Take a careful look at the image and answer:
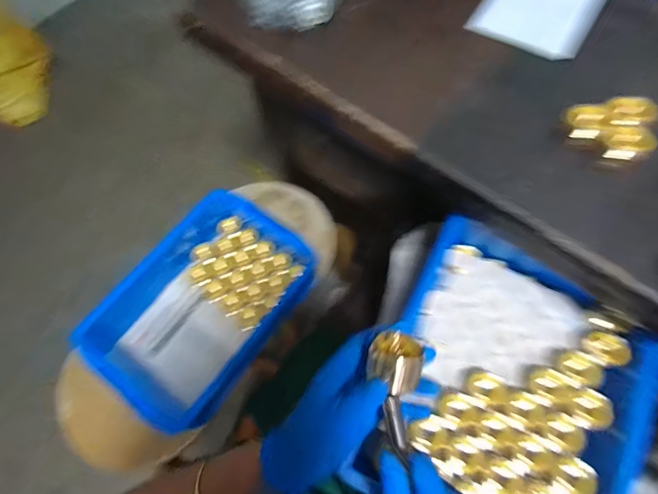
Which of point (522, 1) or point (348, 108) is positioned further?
point (522, 1)

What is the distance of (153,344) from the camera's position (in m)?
0.661

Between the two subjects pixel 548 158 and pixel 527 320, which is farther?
pixel 527 320

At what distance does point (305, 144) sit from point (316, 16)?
260 millimetres

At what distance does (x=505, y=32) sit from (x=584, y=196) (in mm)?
257

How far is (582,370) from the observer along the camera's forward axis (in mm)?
434

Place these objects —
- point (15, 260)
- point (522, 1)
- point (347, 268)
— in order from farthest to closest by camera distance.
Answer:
point (15, 260), point (347, 268), point (522, 1)

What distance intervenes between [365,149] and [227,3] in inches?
10.88

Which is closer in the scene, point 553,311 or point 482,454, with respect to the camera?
point 482,454

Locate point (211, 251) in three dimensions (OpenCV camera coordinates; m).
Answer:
(-0.224, 0.008, 0.703)

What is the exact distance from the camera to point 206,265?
692 mm

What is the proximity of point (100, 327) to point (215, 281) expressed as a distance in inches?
7.64

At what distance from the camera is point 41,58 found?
1487 millimetres

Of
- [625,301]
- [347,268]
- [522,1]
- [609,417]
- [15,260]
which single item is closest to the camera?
[609,417]

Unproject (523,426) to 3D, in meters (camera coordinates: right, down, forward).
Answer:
(0.213, 0.197, 0.406)

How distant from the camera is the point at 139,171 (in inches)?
58.62

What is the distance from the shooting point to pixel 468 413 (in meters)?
0.416

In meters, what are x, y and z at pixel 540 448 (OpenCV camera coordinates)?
(0.224, 0.214, 0.393)

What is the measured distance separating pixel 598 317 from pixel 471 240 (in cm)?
18.1

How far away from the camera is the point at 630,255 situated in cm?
41.5

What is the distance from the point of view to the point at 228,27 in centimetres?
51.4

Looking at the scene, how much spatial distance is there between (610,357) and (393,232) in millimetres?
367

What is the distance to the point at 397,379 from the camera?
0.914ft
